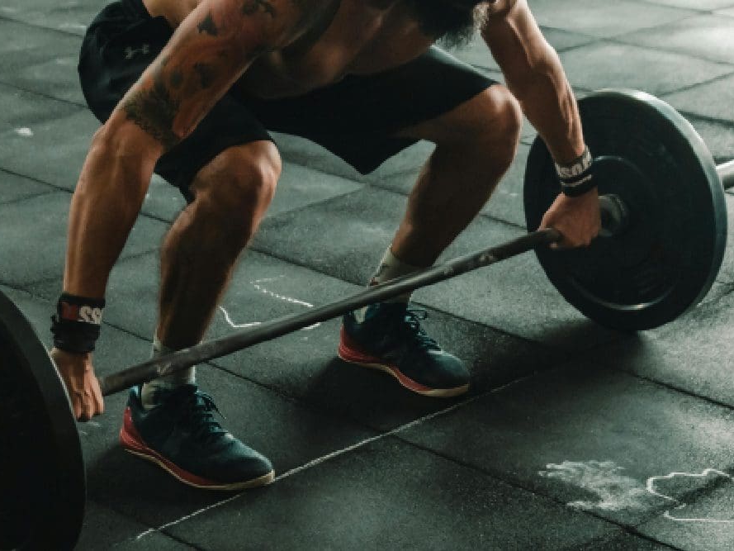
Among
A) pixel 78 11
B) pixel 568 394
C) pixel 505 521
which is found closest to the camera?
pixel 505 521

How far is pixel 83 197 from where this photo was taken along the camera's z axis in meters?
3.33

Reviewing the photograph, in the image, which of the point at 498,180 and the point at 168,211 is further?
the point at 168,211

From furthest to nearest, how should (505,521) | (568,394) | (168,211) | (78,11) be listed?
(78,11), (168,211), (568,394), (505,521)

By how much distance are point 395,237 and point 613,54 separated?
3.84 metres

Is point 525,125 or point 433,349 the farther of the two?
point 525,125

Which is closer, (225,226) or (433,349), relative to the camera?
(225,226)

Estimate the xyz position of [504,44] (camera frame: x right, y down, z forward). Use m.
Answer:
(0.27, -0.45, 4.16)

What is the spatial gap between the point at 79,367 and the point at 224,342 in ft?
1.32

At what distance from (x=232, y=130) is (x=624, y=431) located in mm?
1031

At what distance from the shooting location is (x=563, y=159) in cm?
441

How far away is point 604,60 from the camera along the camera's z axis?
8088 mm

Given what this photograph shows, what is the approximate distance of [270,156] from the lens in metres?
3.74

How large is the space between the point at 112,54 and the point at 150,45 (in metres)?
0.09

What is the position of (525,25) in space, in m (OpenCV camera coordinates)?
(0.31, -0.49, 4.17)

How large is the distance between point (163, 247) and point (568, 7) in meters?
5.78

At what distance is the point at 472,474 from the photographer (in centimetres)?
396

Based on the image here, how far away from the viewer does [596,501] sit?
380 cm

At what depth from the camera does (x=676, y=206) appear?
4.60 m

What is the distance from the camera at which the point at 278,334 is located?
12.5 ft

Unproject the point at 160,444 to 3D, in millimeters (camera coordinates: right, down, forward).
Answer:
(-385, 316, 3990)

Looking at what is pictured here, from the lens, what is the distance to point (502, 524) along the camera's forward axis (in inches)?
145

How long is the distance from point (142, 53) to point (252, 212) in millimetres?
467
